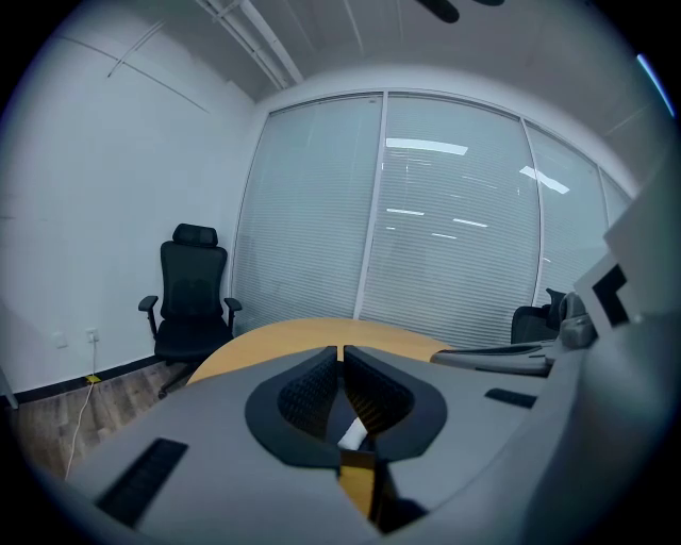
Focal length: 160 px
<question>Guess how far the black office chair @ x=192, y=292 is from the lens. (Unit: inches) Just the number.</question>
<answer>34</answer>
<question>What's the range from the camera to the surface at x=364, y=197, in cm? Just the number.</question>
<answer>83</answer>
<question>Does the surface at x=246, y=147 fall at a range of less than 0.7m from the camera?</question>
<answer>nope</answer>
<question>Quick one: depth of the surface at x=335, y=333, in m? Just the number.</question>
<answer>0.62</answer>
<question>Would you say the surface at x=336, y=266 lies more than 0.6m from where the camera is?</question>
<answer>yep</answer>
